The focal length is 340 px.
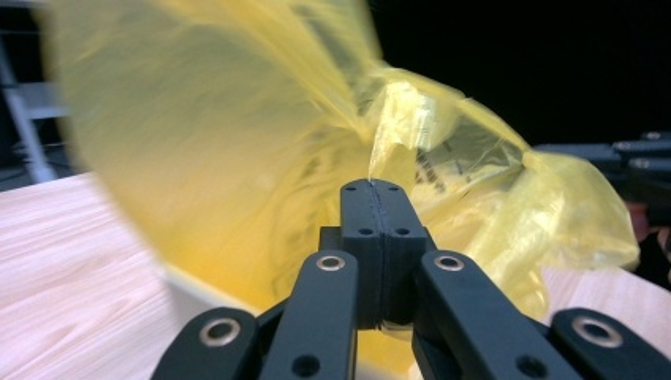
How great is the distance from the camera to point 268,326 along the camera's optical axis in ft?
0.211

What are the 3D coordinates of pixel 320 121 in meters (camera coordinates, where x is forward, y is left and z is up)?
(0.153, 0.007, 0.031)

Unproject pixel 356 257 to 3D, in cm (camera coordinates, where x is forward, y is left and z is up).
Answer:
(8.0, -0.5, -1.5)

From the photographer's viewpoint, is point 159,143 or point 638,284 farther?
point 638,284

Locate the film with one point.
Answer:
(443,176)

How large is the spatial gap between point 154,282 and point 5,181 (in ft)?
5.508

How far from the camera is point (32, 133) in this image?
1.426 meters

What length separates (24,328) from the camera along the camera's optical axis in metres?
0.252

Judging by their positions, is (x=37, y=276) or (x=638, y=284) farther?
(x=638, y=284)

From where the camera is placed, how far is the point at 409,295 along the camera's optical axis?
82 millimetres

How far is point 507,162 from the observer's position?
0.167m

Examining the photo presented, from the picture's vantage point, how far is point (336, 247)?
8.7 centimetres

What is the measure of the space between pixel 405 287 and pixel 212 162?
11.4 centimetres

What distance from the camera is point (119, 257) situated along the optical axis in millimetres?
322

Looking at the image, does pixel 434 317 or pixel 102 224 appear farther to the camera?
pixel 102 224

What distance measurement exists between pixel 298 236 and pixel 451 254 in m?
0.101

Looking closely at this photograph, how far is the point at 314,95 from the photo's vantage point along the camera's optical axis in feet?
0.481

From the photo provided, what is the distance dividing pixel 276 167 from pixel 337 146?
30 mm
